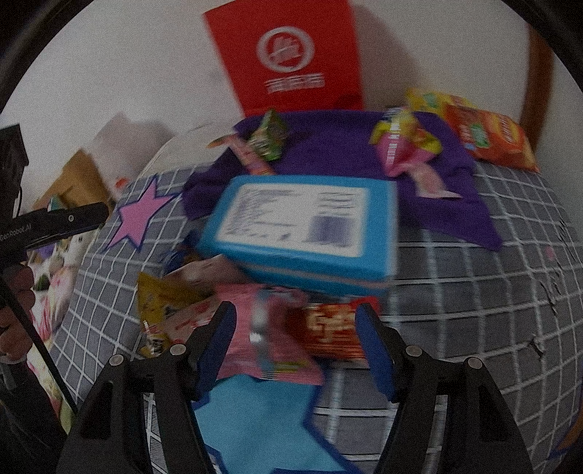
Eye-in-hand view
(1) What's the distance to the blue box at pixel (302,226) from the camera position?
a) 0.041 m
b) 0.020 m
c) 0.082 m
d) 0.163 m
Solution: d
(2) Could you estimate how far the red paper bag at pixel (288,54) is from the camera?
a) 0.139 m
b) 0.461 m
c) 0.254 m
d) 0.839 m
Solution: c
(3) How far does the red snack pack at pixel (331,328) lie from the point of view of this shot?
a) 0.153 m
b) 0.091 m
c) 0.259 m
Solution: a
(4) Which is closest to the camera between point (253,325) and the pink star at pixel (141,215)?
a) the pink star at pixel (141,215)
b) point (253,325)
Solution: b
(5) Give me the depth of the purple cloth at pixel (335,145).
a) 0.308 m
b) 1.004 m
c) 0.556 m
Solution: a
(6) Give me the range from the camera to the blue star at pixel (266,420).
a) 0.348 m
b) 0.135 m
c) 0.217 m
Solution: b
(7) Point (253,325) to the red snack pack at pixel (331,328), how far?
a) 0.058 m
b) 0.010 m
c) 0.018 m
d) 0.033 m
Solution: a
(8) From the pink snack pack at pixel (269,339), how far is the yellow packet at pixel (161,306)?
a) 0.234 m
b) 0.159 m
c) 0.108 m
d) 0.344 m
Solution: c
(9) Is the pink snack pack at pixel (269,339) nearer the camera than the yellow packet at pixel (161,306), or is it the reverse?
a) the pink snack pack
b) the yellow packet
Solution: a
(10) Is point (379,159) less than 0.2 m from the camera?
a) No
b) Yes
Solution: a
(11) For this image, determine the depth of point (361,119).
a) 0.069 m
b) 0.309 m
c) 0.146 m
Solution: b
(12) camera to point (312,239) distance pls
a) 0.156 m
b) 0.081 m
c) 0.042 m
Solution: a
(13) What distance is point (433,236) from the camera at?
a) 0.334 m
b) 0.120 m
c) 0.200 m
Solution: c
